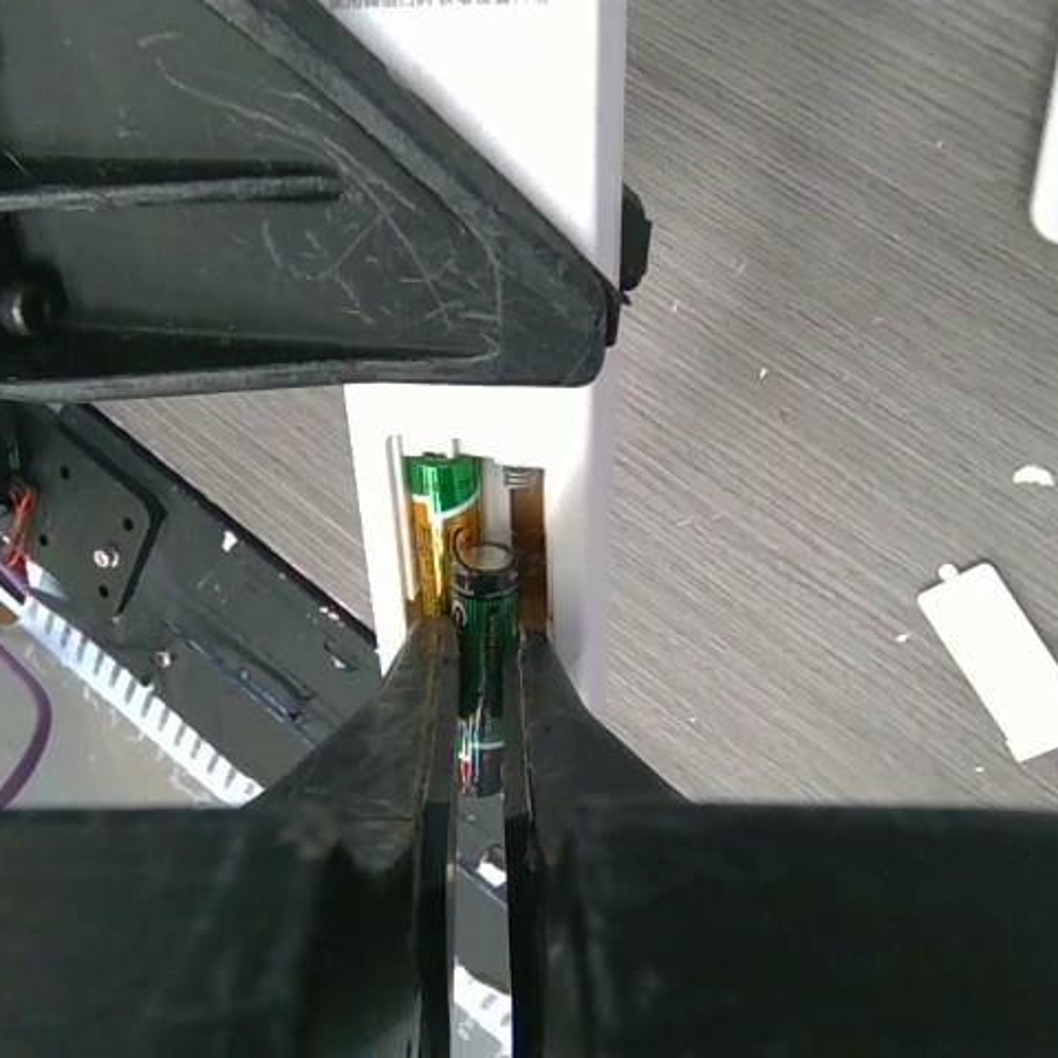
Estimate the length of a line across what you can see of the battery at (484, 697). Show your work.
Actual size ≈ 3.6 cm
Endpoints: (484, 543), (484, 796)
Size in pixels = 796 - 543 = 253 px
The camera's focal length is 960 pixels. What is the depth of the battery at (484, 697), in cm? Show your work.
Depth = focal length · actual size / size in pixels = 960 · 3.6 / 253 = 13.7 cm
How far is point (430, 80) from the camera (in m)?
0.106
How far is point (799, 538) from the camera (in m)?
0.307
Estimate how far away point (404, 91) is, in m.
0.104
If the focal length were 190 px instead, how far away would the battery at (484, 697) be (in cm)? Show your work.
Depth = focal length · actual size / size in pixels = 190 · 3.6 / 253 = 2.7 cm
